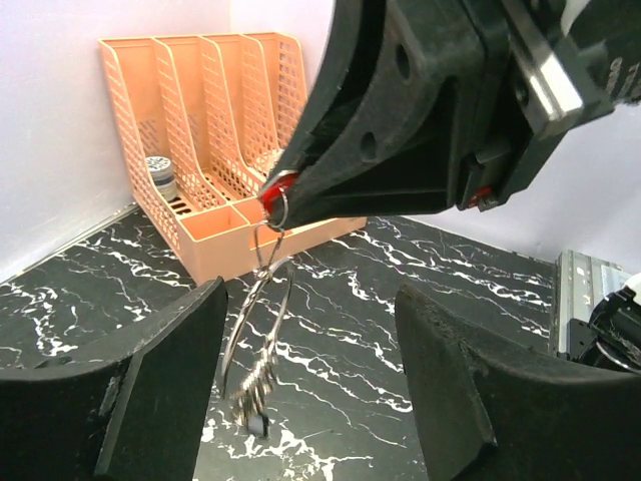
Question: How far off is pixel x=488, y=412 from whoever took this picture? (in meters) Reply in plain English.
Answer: In this image, the depth of pixel x=488, y=412 is roughly 0.069 m.

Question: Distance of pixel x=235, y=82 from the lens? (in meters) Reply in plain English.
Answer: Pixel x=235, y=82 is at a depth of 0.751 m.

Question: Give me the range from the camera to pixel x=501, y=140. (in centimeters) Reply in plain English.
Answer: The estimated depth of pixel x=501, y=140 from the camera is 11.2 cm.

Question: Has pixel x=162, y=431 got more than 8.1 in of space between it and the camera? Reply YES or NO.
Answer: NO

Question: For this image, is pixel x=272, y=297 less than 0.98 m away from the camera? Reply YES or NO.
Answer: YES

